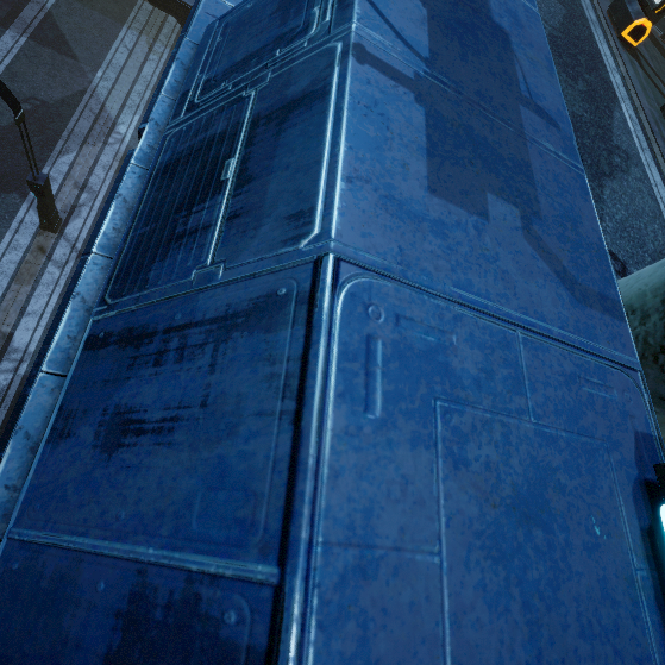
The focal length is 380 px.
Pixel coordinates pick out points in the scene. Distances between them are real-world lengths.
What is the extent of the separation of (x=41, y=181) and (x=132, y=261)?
14.8 m

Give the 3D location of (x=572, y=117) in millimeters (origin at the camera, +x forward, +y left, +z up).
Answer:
(8052, -4871, 4341)

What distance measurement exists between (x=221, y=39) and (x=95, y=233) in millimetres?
1759

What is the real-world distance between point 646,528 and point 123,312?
5.34 feet

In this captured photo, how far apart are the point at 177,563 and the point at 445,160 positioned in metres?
1.33

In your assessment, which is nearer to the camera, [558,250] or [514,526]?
[514,526]

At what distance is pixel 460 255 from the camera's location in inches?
43.7

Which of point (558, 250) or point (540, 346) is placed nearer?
point (540, 346)

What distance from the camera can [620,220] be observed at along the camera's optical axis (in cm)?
709

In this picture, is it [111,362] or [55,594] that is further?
[111,362]

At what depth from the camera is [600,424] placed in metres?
1.09

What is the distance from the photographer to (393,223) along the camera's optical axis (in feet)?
3.39

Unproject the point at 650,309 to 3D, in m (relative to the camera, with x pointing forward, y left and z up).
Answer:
(1.77, -1.45, 0.10)

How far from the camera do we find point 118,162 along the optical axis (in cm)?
1679

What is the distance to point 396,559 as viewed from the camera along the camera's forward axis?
667 mm

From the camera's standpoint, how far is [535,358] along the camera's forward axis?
108cm

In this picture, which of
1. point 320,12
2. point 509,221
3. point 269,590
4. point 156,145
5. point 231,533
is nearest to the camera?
point 269,590

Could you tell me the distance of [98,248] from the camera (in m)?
1.50

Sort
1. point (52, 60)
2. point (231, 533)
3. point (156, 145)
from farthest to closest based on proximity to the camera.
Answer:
point (52, 60) → point (156, 145) → point (231, 533)

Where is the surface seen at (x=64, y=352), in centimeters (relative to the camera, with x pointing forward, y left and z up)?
(130, 92, -7)

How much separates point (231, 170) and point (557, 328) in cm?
116

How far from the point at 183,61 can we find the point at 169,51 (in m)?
24.2

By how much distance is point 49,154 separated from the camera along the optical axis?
15555mm
